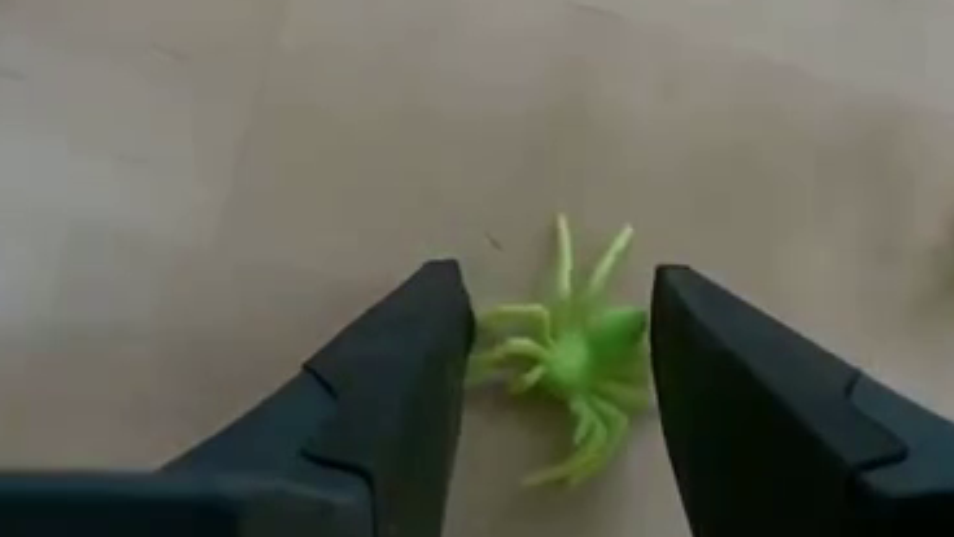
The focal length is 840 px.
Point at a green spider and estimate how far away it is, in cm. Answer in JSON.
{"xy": [566, 359], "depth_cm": 10.4}
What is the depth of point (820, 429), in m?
0.065
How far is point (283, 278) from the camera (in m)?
0.100
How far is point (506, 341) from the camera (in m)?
0.103
